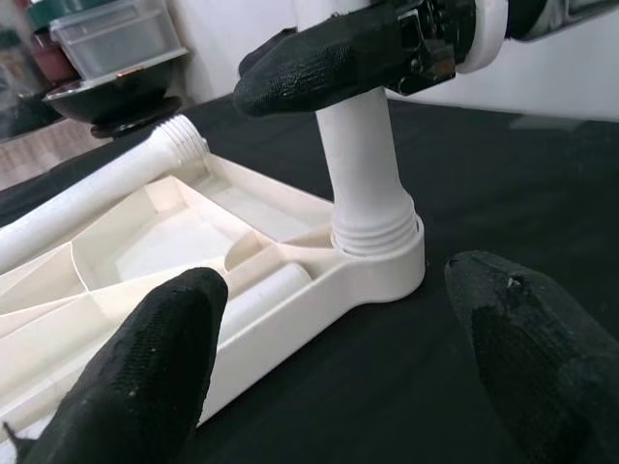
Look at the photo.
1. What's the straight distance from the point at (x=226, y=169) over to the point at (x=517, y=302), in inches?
14.8 inches
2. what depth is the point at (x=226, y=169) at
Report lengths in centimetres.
41.6 centimetres
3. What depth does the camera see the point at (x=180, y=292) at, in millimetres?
81 millimetres
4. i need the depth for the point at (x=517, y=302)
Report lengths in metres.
0.072 metres
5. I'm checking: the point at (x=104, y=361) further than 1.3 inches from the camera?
Yep
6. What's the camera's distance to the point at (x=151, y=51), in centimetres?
94.9 centimetres
